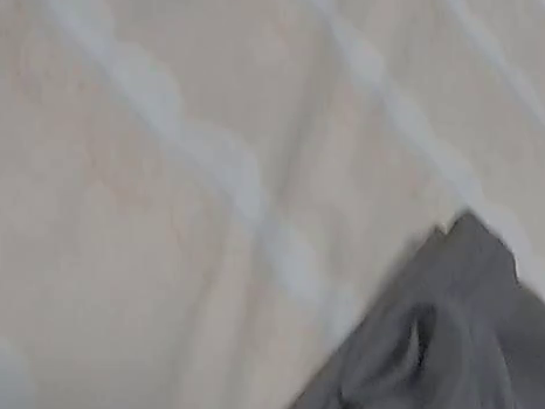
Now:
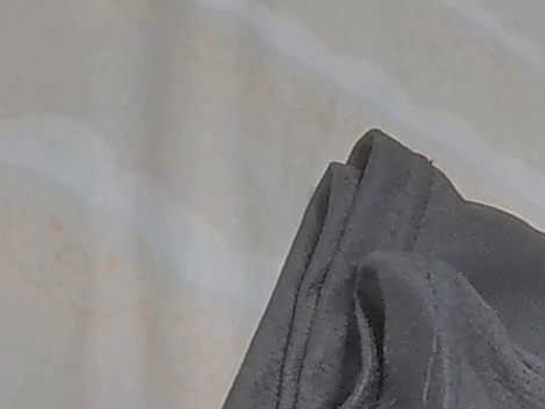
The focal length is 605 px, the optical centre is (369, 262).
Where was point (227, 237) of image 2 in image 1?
[319, 259]
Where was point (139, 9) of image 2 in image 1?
[305, 60]
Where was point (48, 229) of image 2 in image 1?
[201, 212]
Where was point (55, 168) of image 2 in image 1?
[216, 169]
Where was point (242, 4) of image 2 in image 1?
[381, 77]
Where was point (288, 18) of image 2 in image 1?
[412, 99]
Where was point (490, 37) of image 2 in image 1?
out of view
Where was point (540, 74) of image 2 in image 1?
out of view
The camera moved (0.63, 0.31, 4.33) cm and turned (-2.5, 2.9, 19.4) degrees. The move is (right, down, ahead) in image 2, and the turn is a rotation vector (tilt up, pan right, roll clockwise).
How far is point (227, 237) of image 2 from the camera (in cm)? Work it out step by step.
In image 1: (319, 259)
Lens distortion: small
Without the rotation = (319, 259) rotated by (2.5, -2.9, -19.4) degrees = (286, 255)
Parallax in x = 286 - 227 = 59 px
Pixels from centre = 286 - 369 = -83 px
Depth = (focal length × move right - pixels from centre × move ahead) / parallax = (605 × 0.63 - (-83) × 4.33) / 59 = (381.15 - (-359.39)) / 59 = 740.54 / 59 = 12.6 cm
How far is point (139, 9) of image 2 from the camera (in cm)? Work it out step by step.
In image 1: (305, 60)
Lens distortion: too large to triangulate
Estimated depth ≈ 14.1 cm
